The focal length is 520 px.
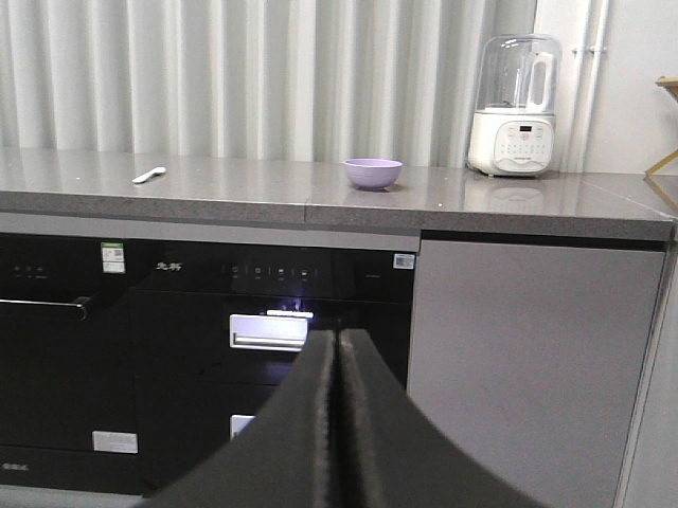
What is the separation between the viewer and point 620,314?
102.0cm

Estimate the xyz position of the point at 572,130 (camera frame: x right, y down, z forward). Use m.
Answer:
(0.671, -0.307, 1.524)

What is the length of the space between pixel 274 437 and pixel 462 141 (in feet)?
5.177

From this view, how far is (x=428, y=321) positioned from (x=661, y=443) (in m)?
0.481

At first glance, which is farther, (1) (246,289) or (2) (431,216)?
(1) (246,289)

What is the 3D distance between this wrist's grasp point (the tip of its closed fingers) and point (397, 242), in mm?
903

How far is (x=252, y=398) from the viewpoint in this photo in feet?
3.716

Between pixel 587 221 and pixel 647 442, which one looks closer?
pixel 587 221

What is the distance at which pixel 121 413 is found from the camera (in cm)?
116.1

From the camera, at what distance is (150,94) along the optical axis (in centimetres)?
162.5

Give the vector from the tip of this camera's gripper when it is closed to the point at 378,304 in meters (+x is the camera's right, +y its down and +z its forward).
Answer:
(0.079, 0.105, 0.934)

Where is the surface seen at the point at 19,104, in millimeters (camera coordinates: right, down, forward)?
(-989, -412, 1640)

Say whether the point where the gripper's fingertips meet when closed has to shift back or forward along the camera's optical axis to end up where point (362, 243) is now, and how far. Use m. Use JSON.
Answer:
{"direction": "forward", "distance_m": 0.901}

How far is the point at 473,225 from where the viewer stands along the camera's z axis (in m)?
0.984

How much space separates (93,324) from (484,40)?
4.079ft

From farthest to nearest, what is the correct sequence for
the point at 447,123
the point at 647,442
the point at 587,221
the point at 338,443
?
the point at 447,123, the point at 647,442, the point at 587,221, the point at 338,443

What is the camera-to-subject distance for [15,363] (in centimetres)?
113.7

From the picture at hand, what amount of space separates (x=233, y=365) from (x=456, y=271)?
503 millimetres

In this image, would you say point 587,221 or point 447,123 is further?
point 447,123

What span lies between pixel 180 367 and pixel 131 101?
898mm

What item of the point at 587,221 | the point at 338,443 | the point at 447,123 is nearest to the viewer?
the point at 338,443

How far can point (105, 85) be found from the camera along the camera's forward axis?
161.5 centimetres

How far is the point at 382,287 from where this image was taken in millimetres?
1044

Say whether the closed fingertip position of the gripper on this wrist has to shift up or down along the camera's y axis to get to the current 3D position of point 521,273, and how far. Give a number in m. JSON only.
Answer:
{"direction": "down", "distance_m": 0.040}

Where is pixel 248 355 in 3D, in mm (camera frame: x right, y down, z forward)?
(-190, 248, 1105)

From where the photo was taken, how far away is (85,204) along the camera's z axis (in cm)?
102.5

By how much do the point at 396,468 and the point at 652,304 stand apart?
1.115 meters
